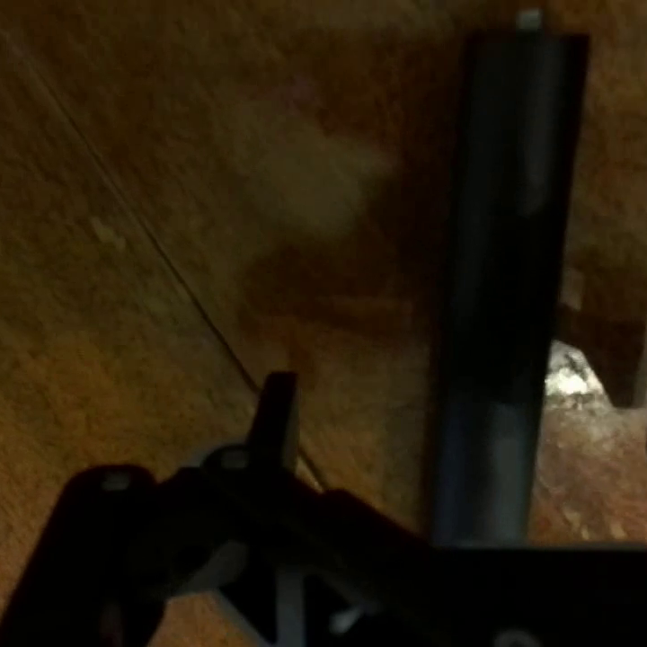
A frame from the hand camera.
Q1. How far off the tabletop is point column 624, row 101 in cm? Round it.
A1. 0 centimeters

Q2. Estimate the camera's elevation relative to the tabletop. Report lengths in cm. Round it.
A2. 16 centimeters

